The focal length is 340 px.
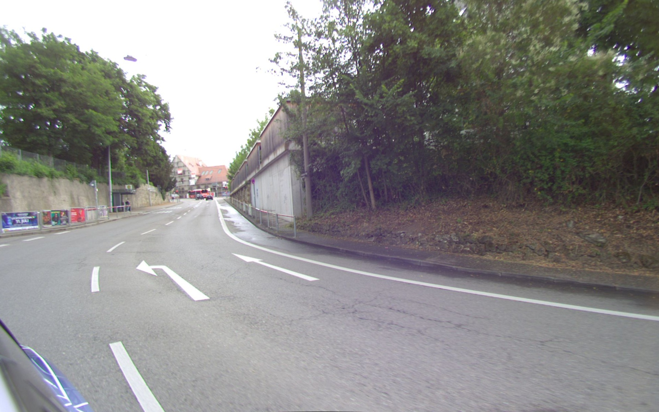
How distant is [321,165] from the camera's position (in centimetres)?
1684

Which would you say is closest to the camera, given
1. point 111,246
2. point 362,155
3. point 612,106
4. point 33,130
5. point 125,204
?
point 612,106

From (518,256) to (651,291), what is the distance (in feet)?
9.13

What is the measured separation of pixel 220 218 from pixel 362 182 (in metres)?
21.2

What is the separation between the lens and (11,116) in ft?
92.1

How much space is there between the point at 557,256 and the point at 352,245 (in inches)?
246

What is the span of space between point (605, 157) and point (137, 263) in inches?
522

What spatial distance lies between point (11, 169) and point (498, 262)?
92.0ft

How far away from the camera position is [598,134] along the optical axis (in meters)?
9.30

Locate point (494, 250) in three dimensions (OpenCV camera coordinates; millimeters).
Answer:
(4573, 1188, 9207)

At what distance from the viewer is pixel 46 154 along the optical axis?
31508 millimetres

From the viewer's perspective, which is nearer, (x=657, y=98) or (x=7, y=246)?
(x=657, y=98)

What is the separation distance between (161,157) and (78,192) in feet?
64.1

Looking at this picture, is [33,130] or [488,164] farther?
[33,130]

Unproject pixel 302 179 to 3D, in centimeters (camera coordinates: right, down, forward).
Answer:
(-112, -128, 1750)

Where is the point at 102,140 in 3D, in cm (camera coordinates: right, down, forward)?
(-2121, -593, 3266)

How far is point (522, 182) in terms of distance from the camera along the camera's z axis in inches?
387

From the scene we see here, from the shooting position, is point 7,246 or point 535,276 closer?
point 535,276

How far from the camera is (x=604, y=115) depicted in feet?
30.1

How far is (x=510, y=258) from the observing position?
29.4ft

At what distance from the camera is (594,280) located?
700cm

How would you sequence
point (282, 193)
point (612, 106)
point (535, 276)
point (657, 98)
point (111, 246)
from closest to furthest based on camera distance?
point (535, 276) < point (657, 98) < point (612, 106) < point (111, 246) < point (282, 193)

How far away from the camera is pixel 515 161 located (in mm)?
10154
